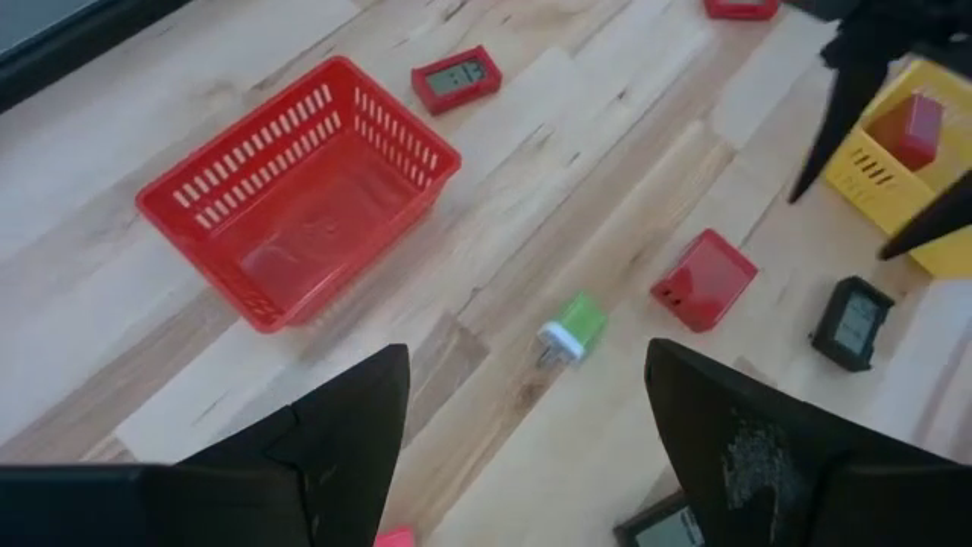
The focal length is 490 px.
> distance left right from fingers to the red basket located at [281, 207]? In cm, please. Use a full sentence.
The lateral offset of the red basket located at [281, 207] from the gripper fingertips is 15.3 centimeters left.
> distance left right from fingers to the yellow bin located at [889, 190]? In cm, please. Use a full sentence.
The lateral offset of the yellow bin located at [889, 190] from the gripper fingertips is 28.5 centimeters right.
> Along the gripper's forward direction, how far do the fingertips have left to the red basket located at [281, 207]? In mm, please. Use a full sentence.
Projected onto the approach axis, the distance from the fingertips to the red basket located at [281, 207] comes to 235 millimeters.
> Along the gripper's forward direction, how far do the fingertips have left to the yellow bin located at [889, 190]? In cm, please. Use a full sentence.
The along-axis distance from the fingertips to the yellow bin located at [889, 190] works out to 26.5 centimeters.
